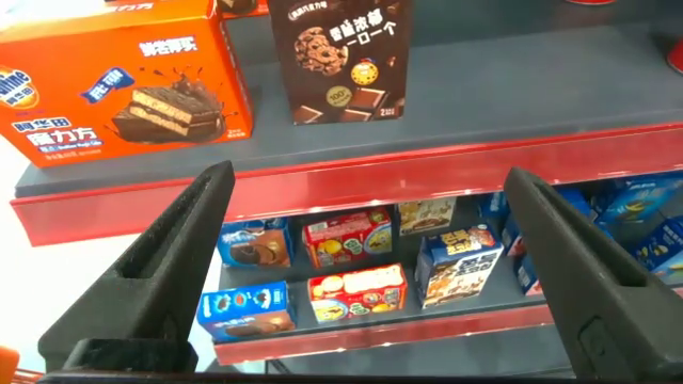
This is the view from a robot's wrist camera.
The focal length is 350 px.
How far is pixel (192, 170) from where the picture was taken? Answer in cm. About 24.1 cm from the camera.
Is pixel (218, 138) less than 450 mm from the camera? Yes
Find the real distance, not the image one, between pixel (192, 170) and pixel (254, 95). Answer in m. Just about 0.082 m.
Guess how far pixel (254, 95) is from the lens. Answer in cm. I'd estimate 28.3 cm.
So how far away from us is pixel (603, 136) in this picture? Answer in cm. Roughly 25.6 cm.
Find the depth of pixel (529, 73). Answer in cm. Pixel (529, 73) sits about 29.4 cm away.
